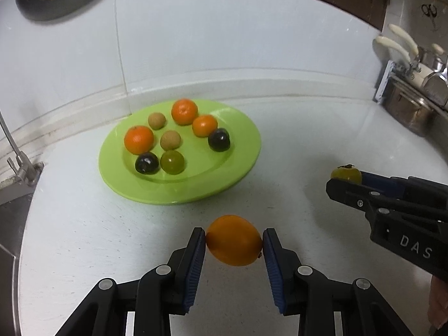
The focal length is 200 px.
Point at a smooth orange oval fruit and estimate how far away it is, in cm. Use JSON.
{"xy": [234, 240], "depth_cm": 11.5}
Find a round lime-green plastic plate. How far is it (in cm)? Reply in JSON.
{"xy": [242, 163], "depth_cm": 22.6}
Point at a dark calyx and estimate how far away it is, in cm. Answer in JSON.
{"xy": [346, 167], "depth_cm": 15.8}
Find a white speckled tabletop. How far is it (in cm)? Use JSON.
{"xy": [300, 145], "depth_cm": 28.9}
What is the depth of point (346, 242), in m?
0.18
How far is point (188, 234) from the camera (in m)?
0.18
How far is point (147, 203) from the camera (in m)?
0.18
